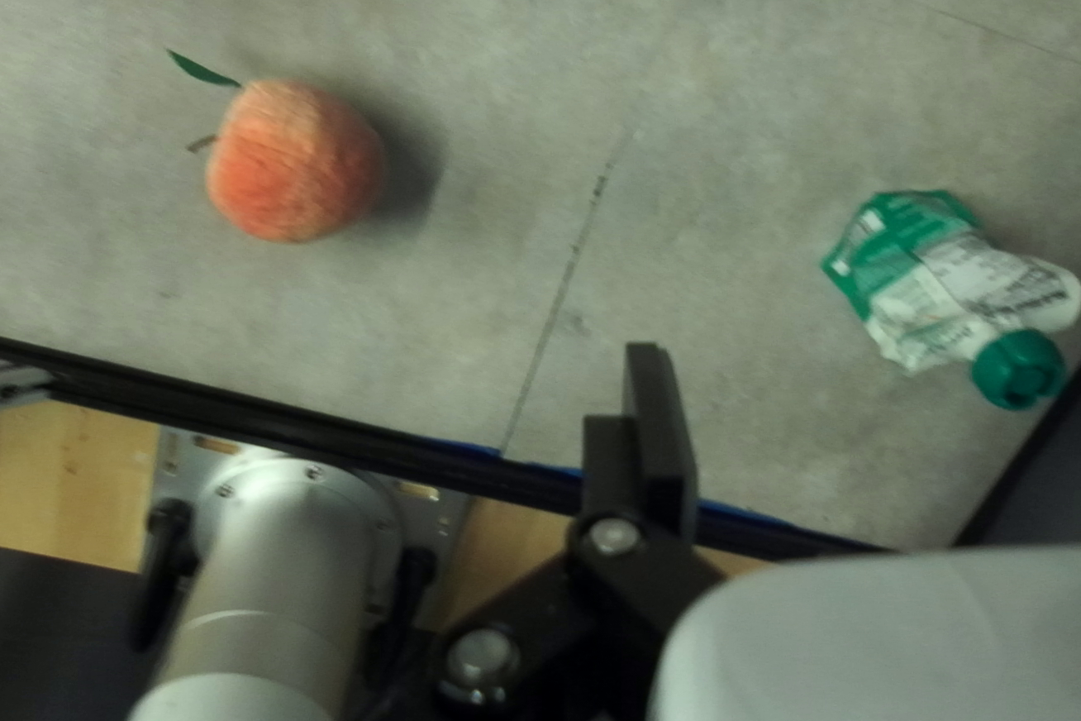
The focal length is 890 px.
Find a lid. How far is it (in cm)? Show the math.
Pixel: (1016, 370)
Endpoints: (1001, 337), (1034, 403)
Apparent span = √((1034 - 1001)² + (403 - 337)²) = 74 px
Actual span ≈ 3.0 cm
Depth = focal length · actual span / apparent span = 890 · 3.0 / 74 = 36.1 cm
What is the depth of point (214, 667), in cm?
39.7
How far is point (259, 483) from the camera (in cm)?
51.8
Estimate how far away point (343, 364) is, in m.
0.50
